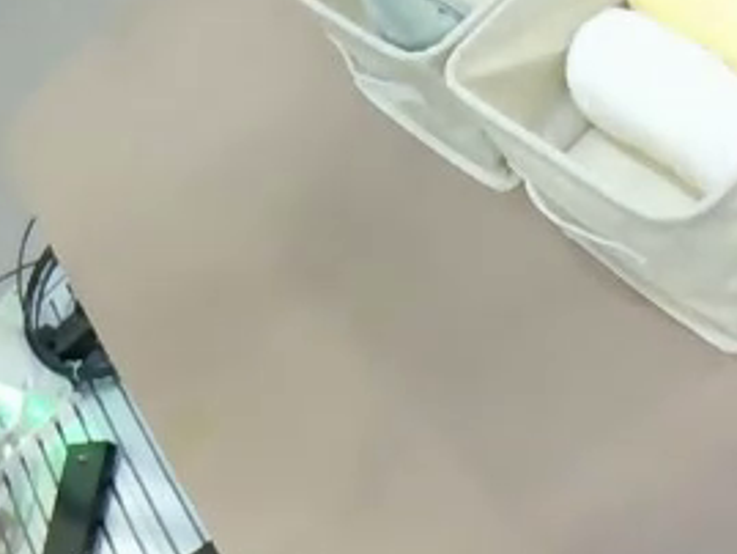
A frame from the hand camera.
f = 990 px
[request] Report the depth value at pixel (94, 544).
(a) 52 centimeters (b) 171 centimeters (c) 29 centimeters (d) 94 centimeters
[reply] d
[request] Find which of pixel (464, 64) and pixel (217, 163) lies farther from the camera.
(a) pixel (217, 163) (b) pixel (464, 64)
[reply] a
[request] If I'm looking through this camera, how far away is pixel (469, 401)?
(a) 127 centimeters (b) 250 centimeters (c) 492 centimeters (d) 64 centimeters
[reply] d
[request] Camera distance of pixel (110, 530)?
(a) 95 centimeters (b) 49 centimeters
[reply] a
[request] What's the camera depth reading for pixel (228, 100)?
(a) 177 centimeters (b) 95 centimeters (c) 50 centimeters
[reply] b
